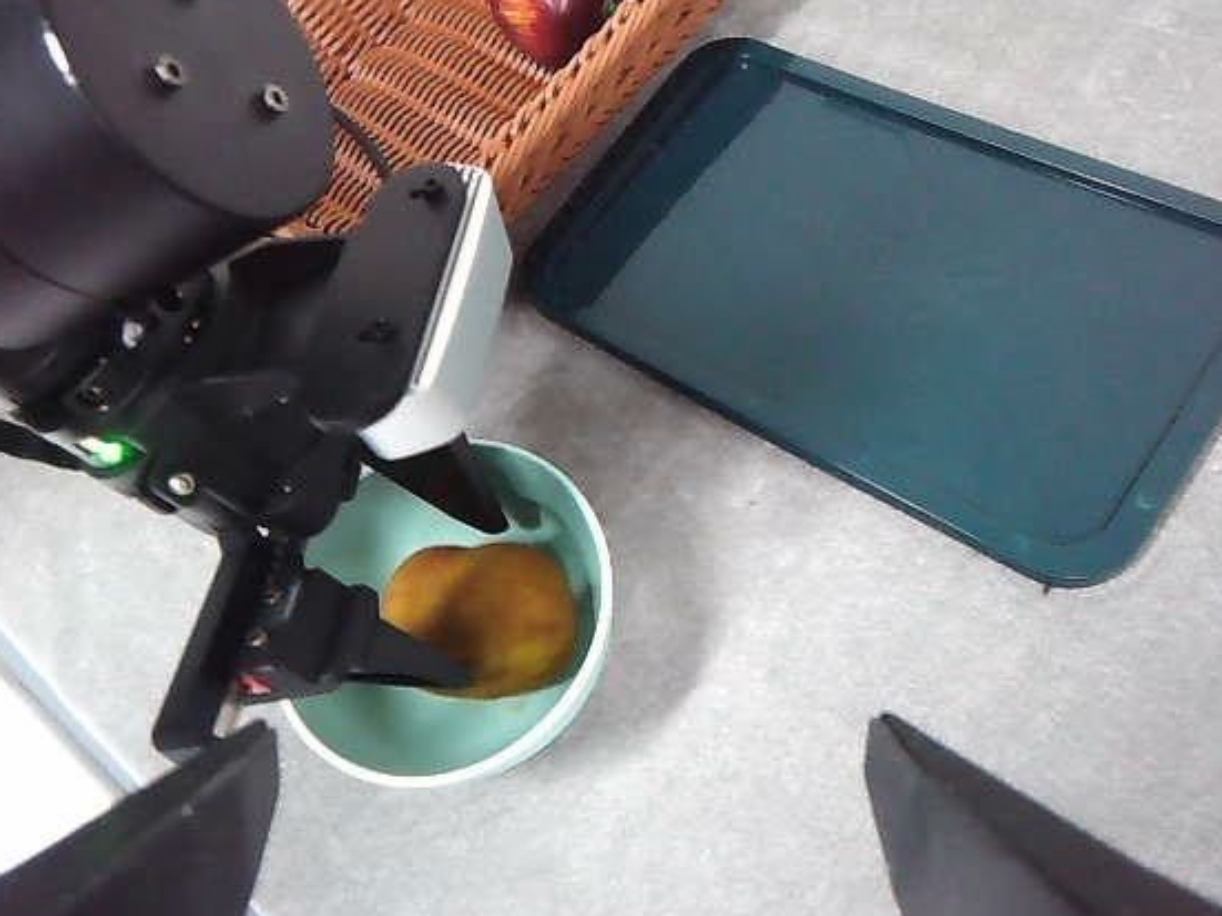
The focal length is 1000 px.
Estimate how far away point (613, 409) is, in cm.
40.8
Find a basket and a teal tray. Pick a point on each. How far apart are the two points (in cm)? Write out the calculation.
Basket: at (469, 80), depth ≈ 49.0 cm
Teal tray: at (910, 293), depth ≈ 39.2 cm
Gap across the image ≈ 22.1 cm
Depth gap = 49.0 − 39.2 = 9.8 cm
Distance = √(gap across the image² + depth gap²) = √(22.1² + 9.8²) = 24.2 cm
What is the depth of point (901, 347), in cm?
38.3
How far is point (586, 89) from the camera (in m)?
0.411
